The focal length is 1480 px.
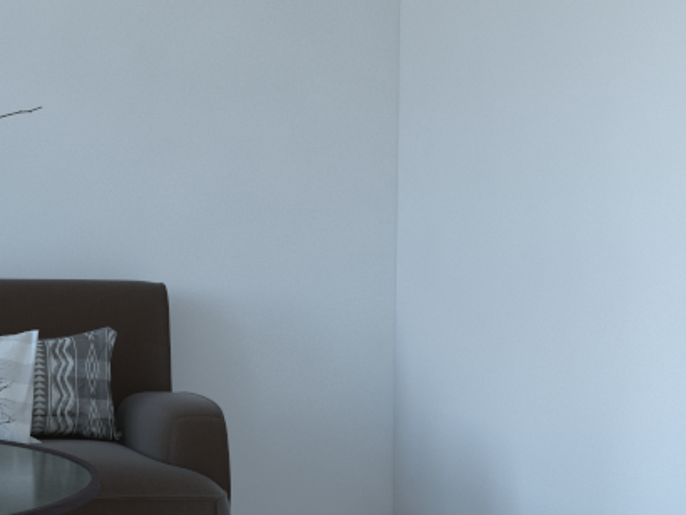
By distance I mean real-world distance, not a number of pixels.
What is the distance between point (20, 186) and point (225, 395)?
0.86 metres

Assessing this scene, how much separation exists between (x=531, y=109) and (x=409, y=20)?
2.72 ft

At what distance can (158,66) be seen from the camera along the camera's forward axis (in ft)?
14.0

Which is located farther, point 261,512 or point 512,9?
point 261,512

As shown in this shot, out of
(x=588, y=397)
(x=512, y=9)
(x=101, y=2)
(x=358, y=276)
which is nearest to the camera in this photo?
(x=588, y=397)

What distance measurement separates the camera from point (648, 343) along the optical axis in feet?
10.8

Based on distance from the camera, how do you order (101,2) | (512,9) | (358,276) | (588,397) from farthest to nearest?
(358,276) → (101,2) → (512,9) → (588,397)

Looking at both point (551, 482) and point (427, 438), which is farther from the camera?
point (427, 438)

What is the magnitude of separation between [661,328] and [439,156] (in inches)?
46.9

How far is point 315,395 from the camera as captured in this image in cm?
448

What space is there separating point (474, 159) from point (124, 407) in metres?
1.15

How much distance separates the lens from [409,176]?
448cm

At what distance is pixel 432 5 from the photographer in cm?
433

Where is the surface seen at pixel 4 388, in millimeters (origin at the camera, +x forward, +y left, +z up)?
(3570, 824, -322)

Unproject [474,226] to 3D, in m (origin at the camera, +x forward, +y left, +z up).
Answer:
(4.08, -0.35, 0.09)

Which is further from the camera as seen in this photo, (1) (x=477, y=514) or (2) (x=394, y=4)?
(2) (x=394, y=4)

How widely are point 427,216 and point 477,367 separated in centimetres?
53

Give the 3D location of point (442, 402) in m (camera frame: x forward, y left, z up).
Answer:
(4.26, -0.27, -0.41)

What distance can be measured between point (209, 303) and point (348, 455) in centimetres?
63

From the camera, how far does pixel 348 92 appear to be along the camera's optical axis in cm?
450

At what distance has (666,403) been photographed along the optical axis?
10.6ft

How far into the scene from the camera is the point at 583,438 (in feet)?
11.6

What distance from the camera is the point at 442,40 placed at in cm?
427
